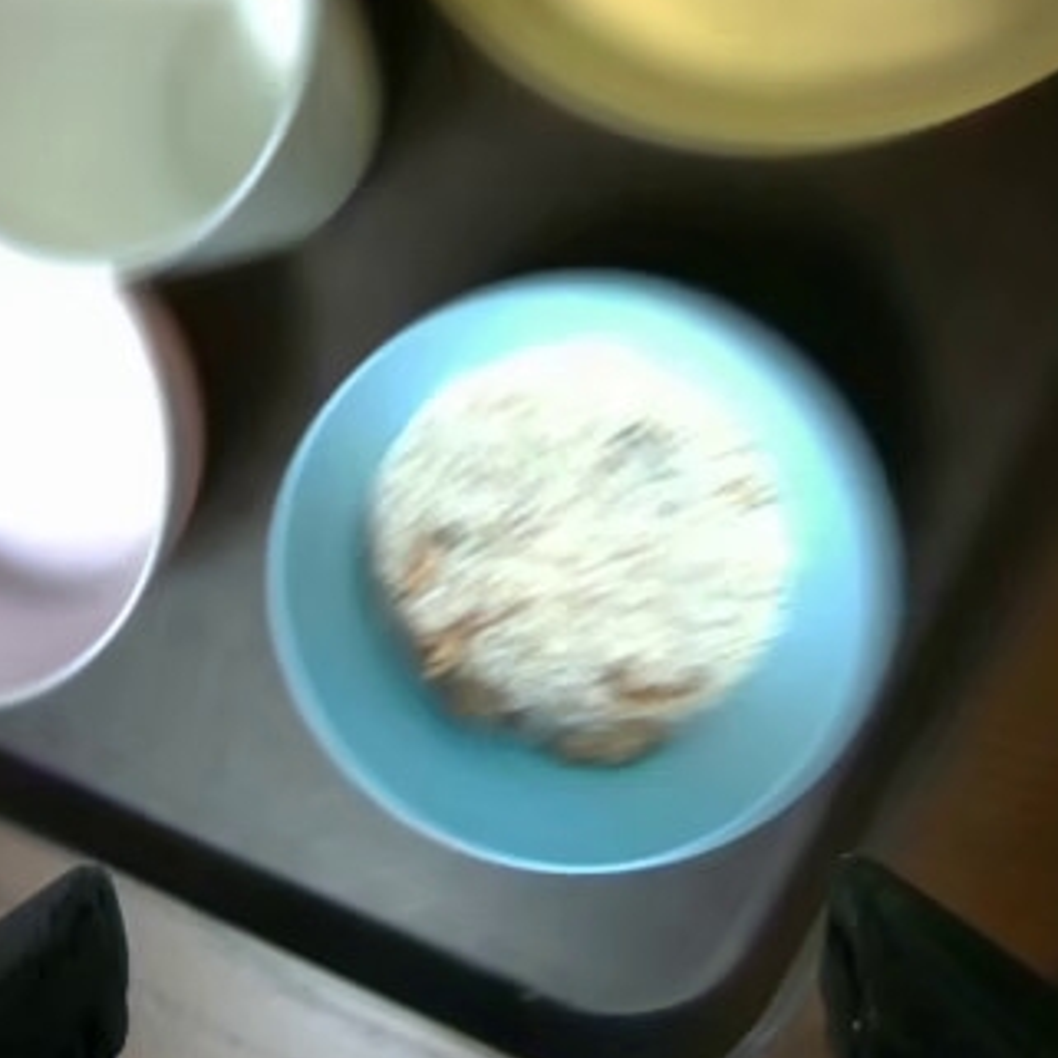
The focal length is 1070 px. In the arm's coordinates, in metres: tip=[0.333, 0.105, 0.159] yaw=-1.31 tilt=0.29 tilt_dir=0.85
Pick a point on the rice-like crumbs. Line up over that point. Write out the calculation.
Rice-like crumbs: at (581, 542)
Spot straight below the gripper: (567, 589)
Error right in the image ≈ 0.003 m
Error up in the image ≈ 0.011 m
Image right, in the arm's axes = (cos(yaw), sin(yaw)) = (cos(-1.31), sin(-1.31)) = (0.258, -0.966)
Image up, in the arm's axes = (-sin(yaw), cos(yaw)) = (0.966, 0.258)
Move = error right × image right + error up × image up = 0.003 × (0.258, -0.966) + 0.011 × (0.966, 0.258) = (0.011, 0.000) m
New position = tip + move = (0.333, 0.105) + (0.011, 0.000) = (0.344, 0.105) m
Length of the move = √(0.011² + 0.000²) = 0.011 m
Lined up already (within 0.02 m)? 0.011 < 0.02, so yes
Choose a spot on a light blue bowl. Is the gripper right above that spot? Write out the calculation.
Light blue bowl: at (347, 637)
Spot straight below the gripper: (567, 589)
Error right in the image ≈ -0.048 m
Error up in the image ≈ -0.010 m
Image right, in the arm's axes = (cos(yaw), sin(yaw)) = (cos(-1.31), sin(-1.31)) = (0.258, -0.966)
Image up, in the arm's axes = (-sin(yaw), cos(yaw)) = (0.966, 0.258)
Move = error right × image right + error up × image up = -0.048 × (0.258, -0.966) + (-0.010) × (0.966, 0.258) = (-0.022, 0.044) m
New position = tip + move = (0.333, 0.105) + (-0.022, 0.044) = (0.311, 0.149) m
Length of the move = √((-0.022)² + 0.044²) = 0.049 m
Lined up (within 0.02 m)? 0.049 ≥ 0.02, so no
